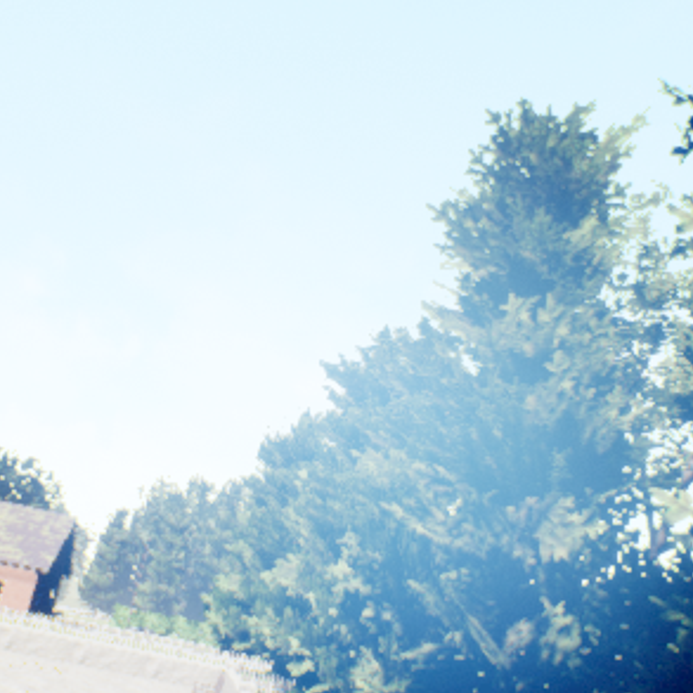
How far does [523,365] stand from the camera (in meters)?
13.3

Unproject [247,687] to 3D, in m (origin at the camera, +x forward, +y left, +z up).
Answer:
(18.13, 2.42, -8.27)

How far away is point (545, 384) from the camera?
12.5 m

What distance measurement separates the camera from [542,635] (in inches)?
435

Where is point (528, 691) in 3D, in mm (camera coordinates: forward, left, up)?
(11822, -2812, -5369)

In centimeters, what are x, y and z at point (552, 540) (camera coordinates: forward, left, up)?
(1159, -310, -295)

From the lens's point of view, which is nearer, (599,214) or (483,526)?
(483,526)

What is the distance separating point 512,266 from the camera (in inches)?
568

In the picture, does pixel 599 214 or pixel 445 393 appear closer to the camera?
pixel 445 393

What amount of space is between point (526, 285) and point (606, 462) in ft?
11.6

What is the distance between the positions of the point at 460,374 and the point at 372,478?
5641mm

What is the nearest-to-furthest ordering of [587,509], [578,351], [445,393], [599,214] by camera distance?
[587,509] < [578,351] < [445,393] < [599,214]

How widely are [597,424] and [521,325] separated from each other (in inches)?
85.0

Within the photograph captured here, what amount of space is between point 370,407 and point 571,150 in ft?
35.2

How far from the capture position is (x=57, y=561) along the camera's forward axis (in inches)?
2260

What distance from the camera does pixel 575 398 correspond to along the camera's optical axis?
12.9 metres

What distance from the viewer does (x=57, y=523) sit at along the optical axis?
56.7 metres

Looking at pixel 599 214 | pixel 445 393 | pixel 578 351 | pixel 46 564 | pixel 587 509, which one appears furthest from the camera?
pixel 46 564

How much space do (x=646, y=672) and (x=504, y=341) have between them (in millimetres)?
7064

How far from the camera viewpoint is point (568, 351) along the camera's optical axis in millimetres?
13235

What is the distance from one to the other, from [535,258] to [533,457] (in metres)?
3.67

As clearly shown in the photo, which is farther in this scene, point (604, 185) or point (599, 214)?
point (604, 185)

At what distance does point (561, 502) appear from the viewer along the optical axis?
11.8 m
